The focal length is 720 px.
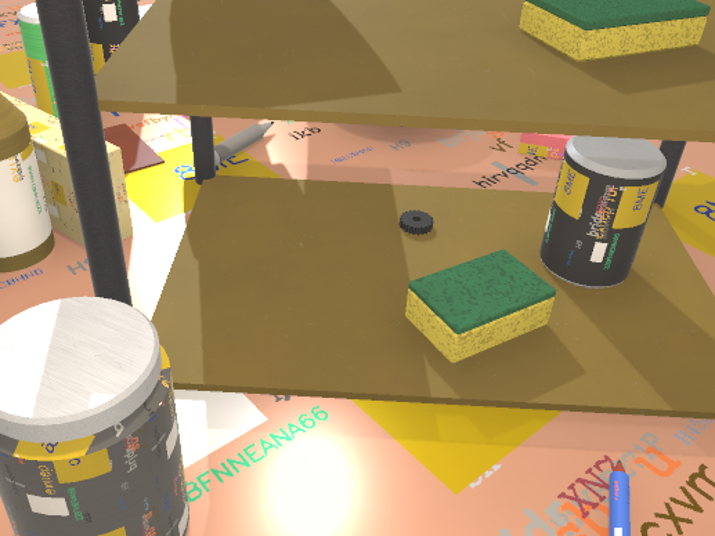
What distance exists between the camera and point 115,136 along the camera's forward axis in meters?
0.772

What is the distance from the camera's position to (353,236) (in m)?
0.637

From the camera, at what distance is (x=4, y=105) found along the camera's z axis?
0.529 metres

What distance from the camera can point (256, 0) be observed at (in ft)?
1.663

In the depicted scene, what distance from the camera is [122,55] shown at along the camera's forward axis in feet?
1.354

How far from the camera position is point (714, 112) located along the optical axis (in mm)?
390

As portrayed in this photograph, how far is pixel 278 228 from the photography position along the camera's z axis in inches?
25.24

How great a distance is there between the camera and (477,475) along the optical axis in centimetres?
45.0

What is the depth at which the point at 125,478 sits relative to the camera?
1.066ft
